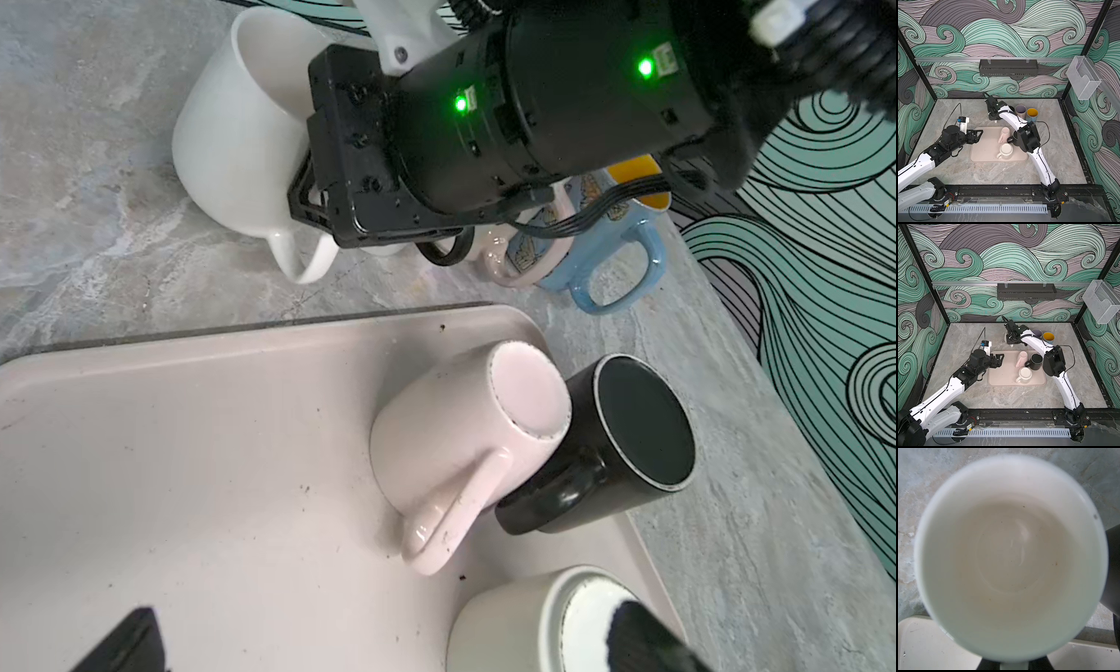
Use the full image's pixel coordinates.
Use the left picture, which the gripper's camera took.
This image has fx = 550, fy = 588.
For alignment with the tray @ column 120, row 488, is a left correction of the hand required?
yes
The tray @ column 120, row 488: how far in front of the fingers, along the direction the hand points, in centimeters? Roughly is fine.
14 cm
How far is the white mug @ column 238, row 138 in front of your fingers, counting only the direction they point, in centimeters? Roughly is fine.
23 cm
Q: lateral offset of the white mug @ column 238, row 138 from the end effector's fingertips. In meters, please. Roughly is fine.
left 0.07 m
